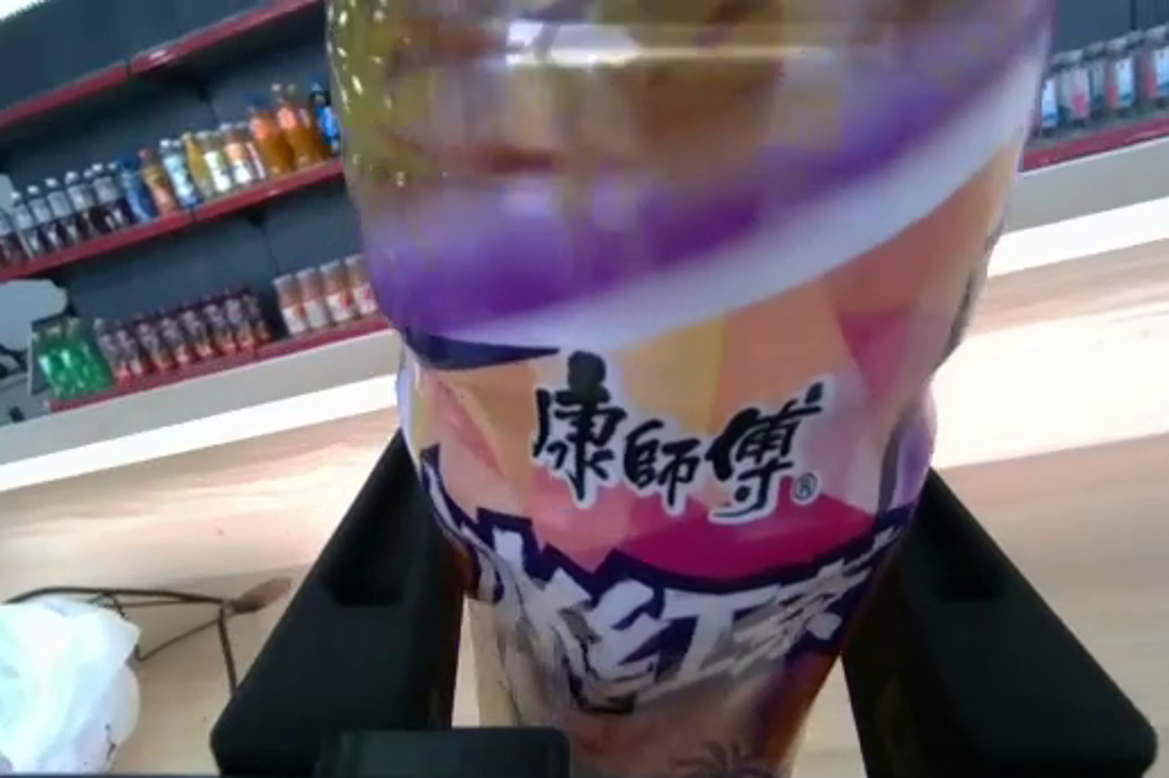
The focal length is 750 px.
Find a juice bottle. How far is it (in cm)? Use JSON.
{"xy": [266, 137], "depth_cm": 193.0}
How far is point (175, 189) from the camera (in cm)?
197.9
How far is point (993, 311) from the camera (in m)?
0.448
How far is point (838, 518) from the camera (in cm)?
7.2
